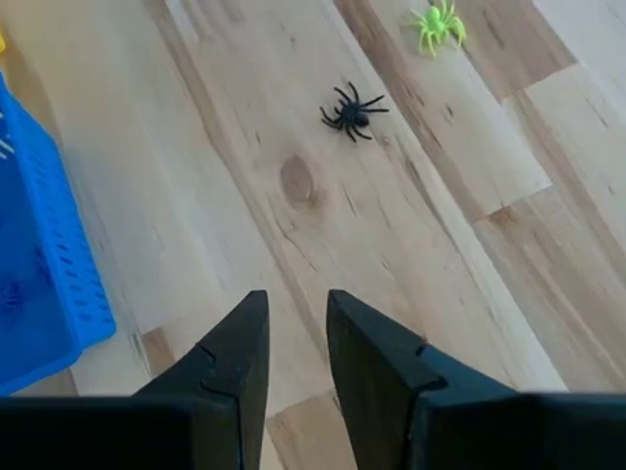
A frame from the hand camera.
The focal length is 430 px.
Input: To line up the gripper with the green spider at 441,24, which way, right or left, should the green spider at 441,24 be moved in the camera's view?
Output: Left.
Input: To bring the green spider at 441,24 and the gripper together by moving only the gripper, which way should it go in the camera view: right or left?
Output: Right.
